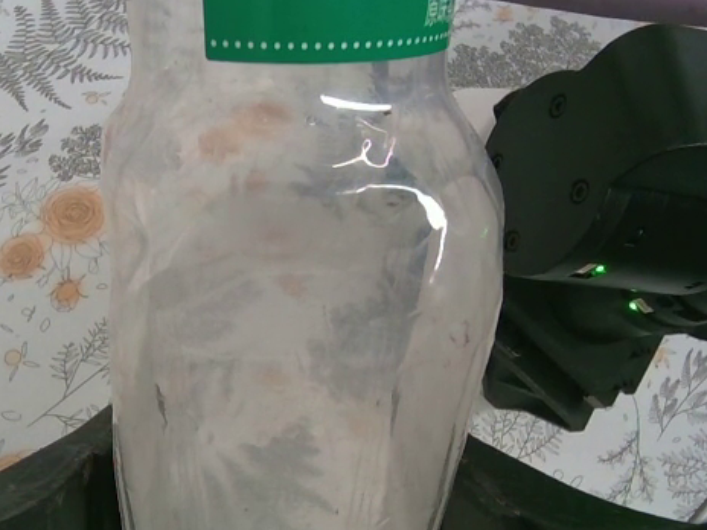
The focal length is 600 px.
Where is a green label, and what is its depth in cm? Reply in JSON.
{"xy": [271, 9], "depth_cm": 6.0}
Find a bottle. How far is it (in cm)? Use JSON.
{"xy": [302, 197], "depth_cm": 6.8}
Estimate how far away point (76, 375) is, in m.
0.342
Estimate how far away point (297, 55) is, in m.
0.062
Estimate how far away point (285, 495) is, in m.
0.084
